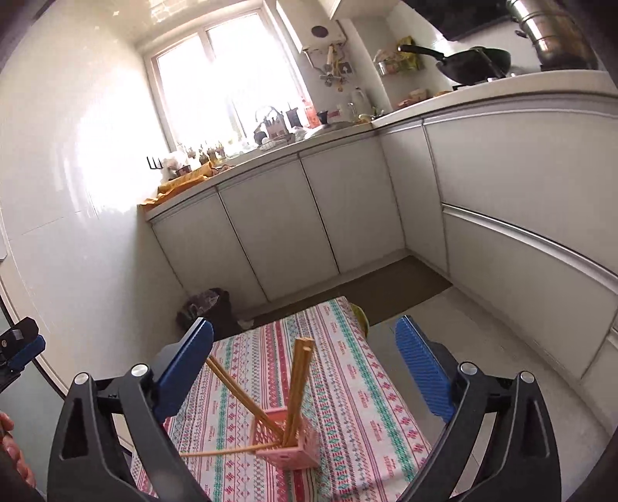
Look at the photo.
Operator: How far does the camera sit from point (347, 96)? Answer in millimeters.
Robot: About 1338 millimeters.
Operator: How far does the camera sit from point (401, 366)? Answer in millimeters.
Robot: About 688 millimeters.
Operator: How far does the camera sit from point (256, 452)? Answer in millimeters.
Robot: About 219 millimeters.
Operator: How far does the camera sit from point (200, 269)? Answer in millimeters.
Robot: About 1103 millimeters.
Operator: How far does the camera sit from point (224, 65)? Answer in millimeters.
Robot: About 1281 millimeters.
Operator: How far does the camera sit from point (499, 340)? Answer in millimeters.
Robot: About 568 millimeters.
